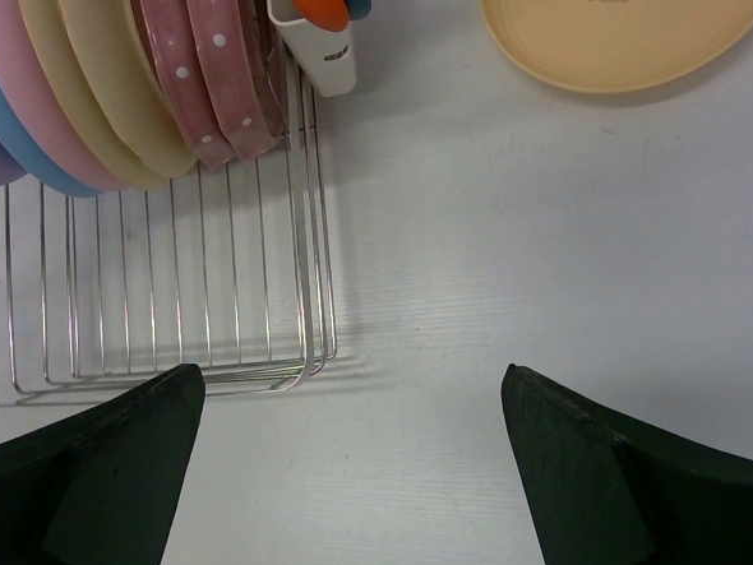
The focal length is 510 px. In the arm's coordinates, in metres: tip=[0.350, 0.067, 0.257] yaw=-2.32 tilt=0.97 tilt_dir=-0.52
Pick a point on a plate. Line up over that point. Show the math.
Plate: at (581, 45)
Going straight down, the gripper lands at: (460, 356)
Gap right in the image ≈ 0.097 m
Gap up in the image ≈ 0.230 m
Image right, in the arm's axes = (cos(yaw), sin(yaw)) = (cos(-2.32), sin(-2.32)) = (-0.681, -0.732)
Image up, in the arm's axes = (-sin(yaw), cos(yaw)) = (0.732, -0.681)
Move = gap right · image right + gap up · image up = 0.097 · (-0.681, -0.732) + 0.230 · (0.732, -0.681) = (0.102, -0.228) m
Target = tip + move = (0.350, 0.067) + (0.102, -0.228) = (0.452, -0.161) m
Length of the move = √(0.102² + (-0.228)²) = 0.250 m
Lined up before the move (within 0.02 m)? 0.250 ≥ 0.02, so no
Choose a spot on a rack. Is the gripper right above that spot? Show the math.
Rack: at (107, 290)
Going straight down, the gripper lands at: (460, 356)
Gap right in the image ≈ -0.348 m
Gap up in the image ≈ 0.067 m
Image right, in the arm's axes = (cos(yaw), sin(yaw)) = (cos(-2.32), sin(-2.32)) = (-0.681, -0.732)
Image up, in the arm's axes = (-sin(yaw), cos(yaw)) = (0.732, -0.681)
Move = gap right · image right + gap up · image up = -0.348 · (-0.681, -0.732) + 0.067 · (0.732, -0.681) = (0.286, 0.209) m
Target = tip + move = (0.350, 0.067) + (0.286, 0.209) = (0.636, 0.276) m
Length of the move = √(0.286² + 0.209²) = 0.354 m
Lined up (within 0.02 m)? 0.354 ≥ 0.02, so no
